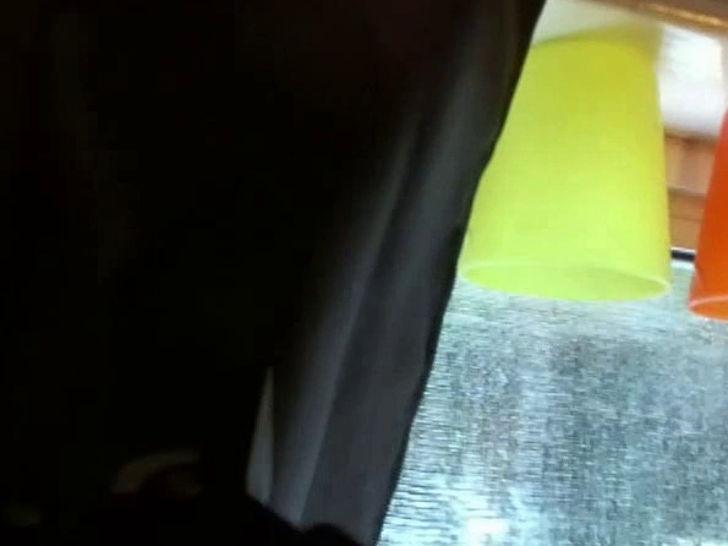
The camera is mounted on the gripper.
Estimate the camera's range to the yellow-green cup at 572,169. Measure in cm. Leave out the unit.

31.6

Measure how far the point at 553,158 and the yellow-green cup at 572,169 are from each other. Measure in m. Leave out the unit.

0.007

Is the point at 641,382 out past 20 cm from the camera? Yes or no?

Yes.

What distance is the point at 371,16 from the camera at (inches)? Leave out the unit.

6.8

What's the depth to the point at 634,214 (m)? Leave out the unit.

0.319

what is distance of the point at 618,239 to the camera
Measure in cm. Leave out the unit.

31.3

